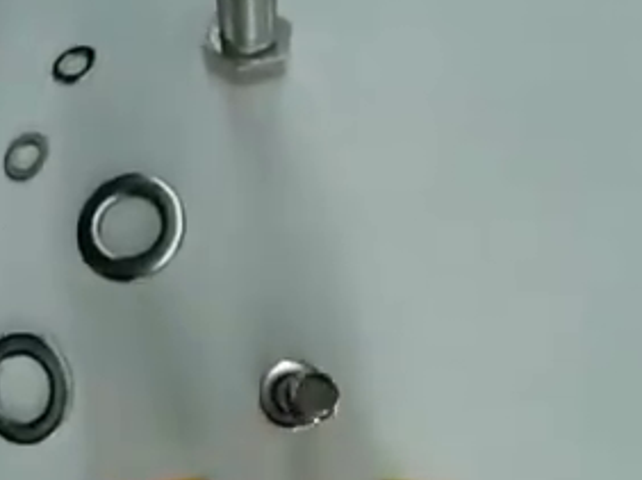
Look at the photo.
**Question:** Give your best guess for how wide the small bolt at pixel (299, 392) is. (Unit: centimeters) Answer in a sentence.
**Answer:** The small bolt at pixel (299, 392) is approximately 2.2 centimeters in width.

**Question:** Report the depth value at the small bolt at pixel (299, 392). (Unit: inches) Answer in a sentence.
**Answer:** Measured from the camera, the small bolt at pixel (299, 392) is 5.4 inches away.

